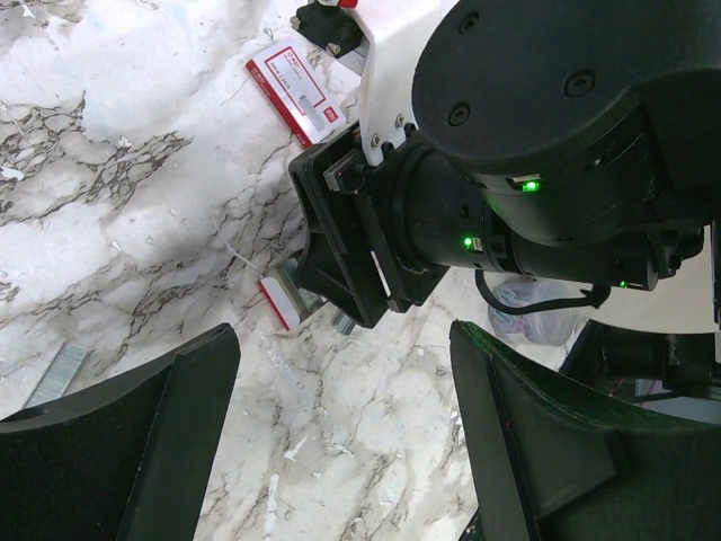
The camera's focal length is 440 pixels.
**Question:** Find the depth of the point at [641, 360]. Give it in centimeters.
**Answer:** Approximately 48.7 cm.

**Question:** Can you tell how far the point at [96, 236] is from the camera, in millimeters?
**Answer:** Approximately 235 mm.

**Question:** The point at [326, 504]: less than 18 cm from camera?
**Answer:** No.

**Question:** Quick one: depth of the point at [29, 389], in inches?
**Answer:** Approximately 8.4 in.

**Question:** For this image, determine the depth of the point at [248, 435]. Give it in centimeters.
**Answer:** Approximately 27.5 cm.

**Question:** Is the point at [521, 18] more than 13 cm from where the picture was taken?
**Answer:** No.

